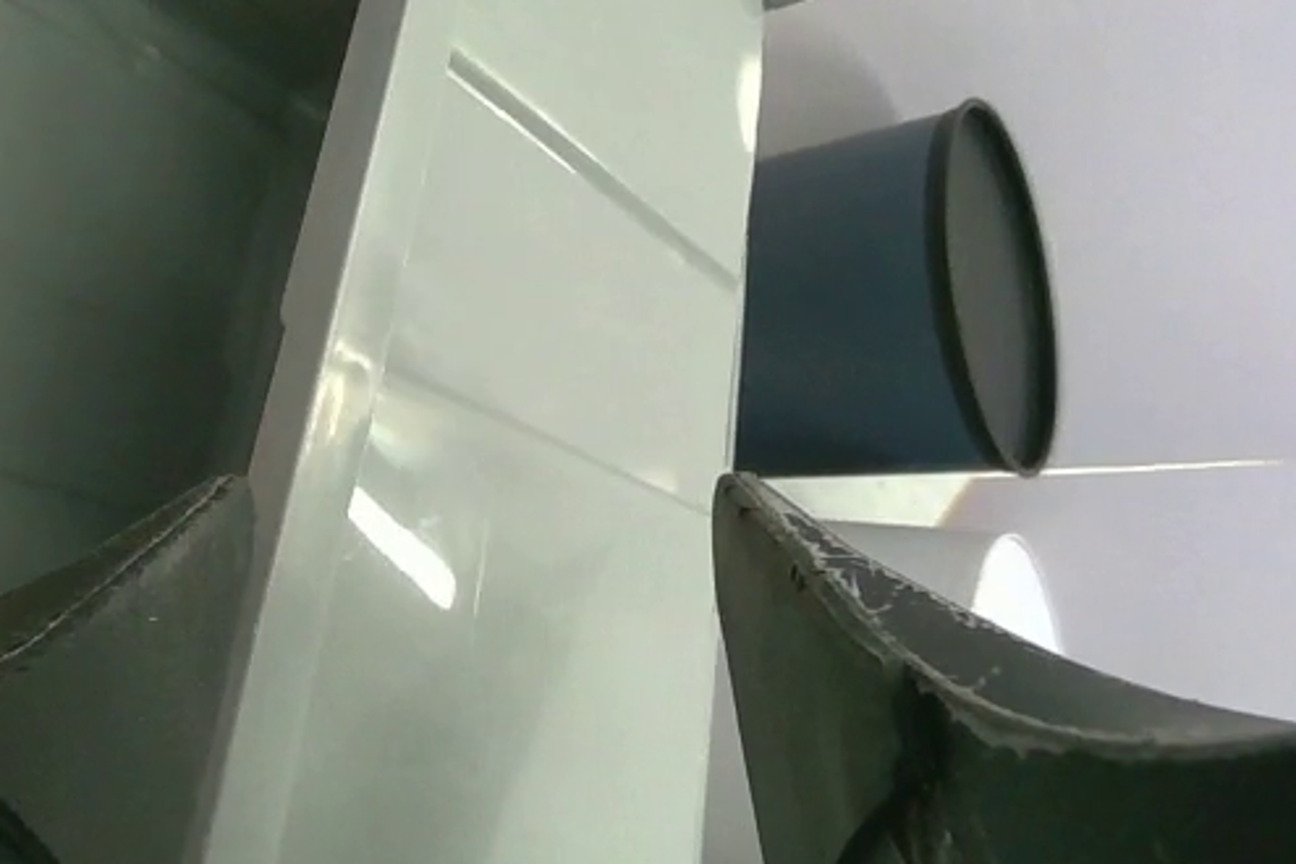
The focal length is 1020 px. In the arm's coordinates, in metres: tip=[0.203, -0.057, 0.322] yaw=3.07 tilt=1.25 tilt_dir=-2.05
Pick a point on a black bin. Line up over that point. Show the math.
Black bin: pixel (901, 312)
Where the gripper would land: (351, 506)
Offset right in the image ≈ 0.423 m
Offset up in the image ≈ 0.123 m
Image right, in the arm's axes = (cos(yaw), sin(yaw)) = (cos(3.07), sin(3.07)) = (-0.997, 0.072)
Image up, in the arm's axes = (-sin(yaw), cos(yaw)) = (-0.072, -0.997)
Move = offset right * image right + offset up * image up = 0.423 * (-0.997, 0.072) + 0.123 * (-0.072, -0.997) = (-0.431, -0.092) m
Target = tip + move = (0.203, -0.057) + (-0.431, -0.092) = (-0.228, -0.149) m
Distance to move = sqrt((-0.431)^2 + (-0.092)^2) = 0.441 m
Already lined up (within 0.02 m)? 0.441 >= 0.02, so no
